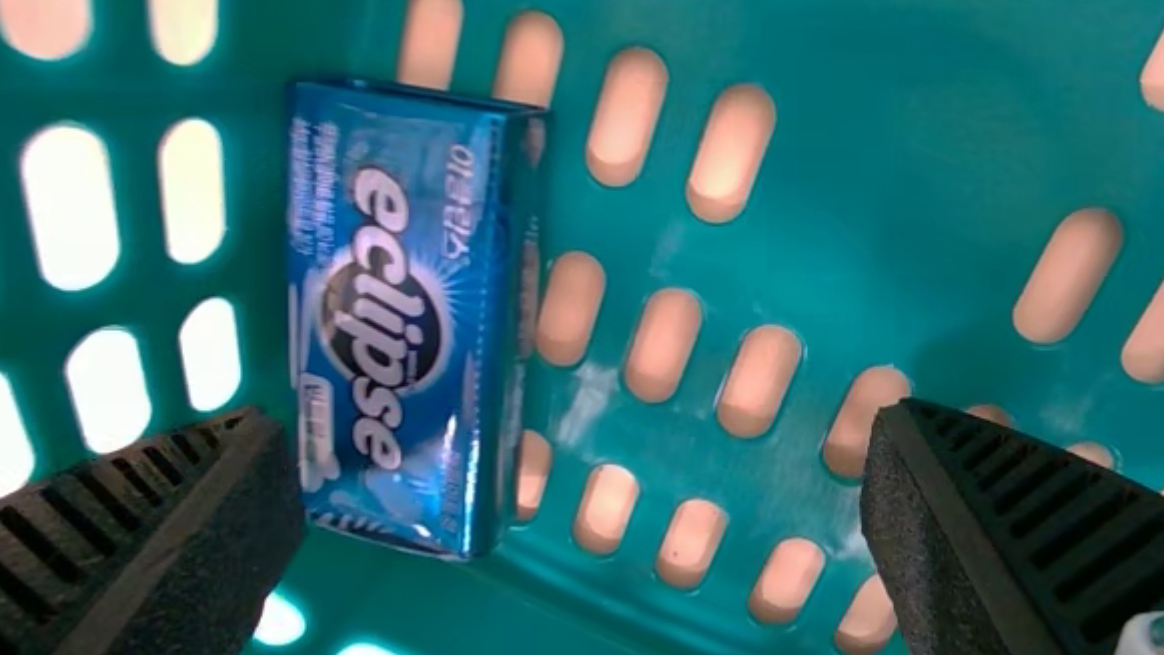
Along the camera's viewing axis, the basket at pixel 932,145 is 12 centimetres out.
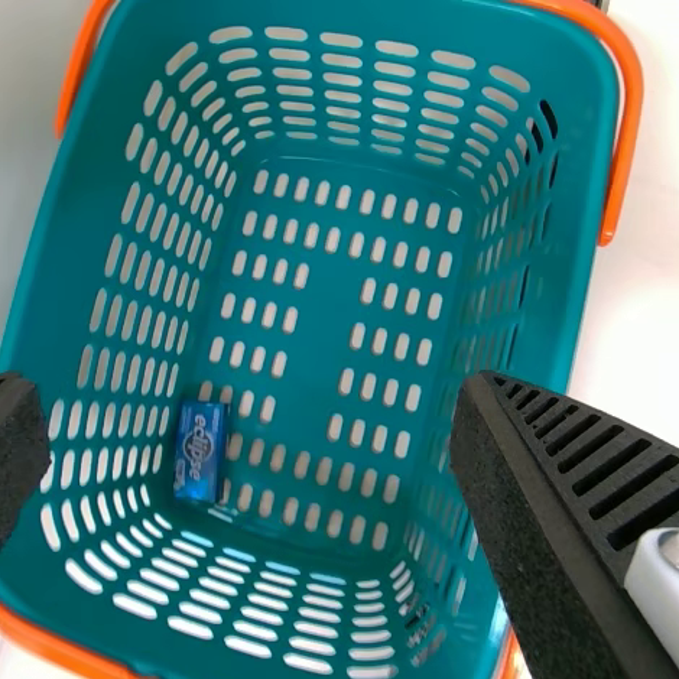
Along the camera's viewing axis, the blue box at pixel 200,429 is 44 centimetres out.
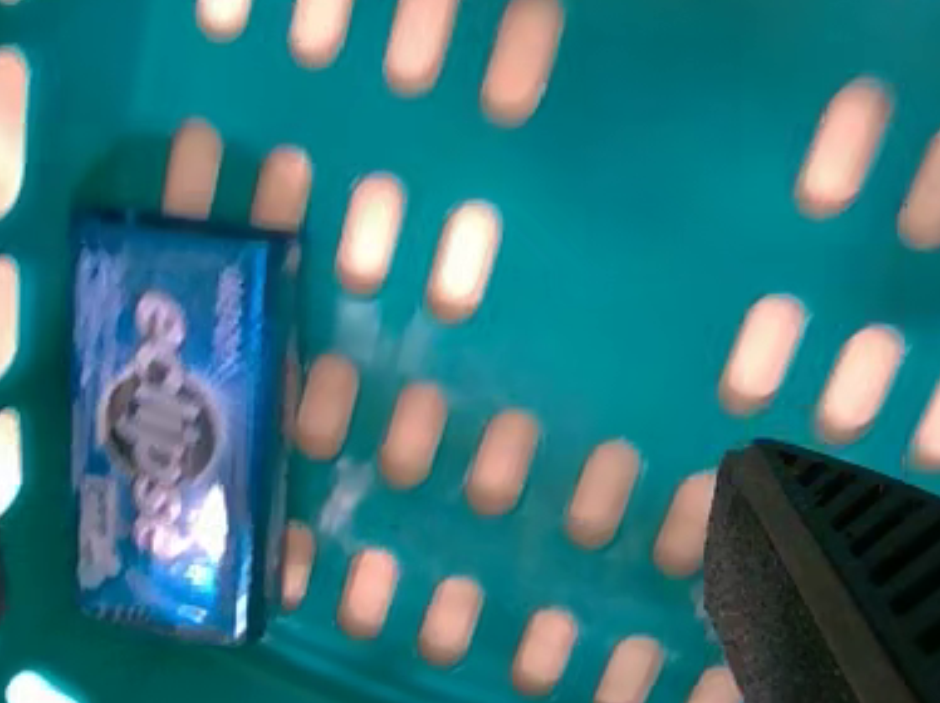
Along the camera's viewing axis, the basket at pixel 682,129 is 17 centimetres out.
